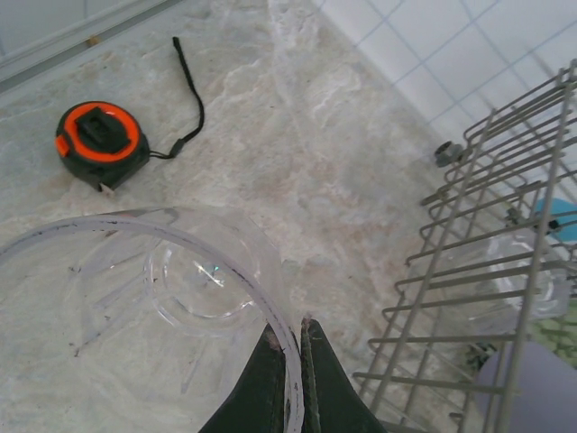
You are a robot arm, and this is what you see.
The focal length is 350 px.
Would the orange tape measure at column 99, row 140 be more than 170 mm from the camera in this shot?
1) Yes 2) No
1)
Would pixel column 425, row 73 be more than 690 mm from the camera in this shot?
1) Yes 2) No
2)
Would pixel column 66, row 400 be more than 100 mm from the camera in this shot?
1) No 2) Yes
2)
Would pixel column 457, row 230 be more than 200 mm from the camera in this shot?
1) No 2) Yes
2)
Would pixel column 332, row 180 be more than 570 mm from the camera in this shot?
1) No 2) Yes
1)
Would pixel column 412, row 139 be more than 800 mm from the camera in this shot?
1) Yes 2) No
2)
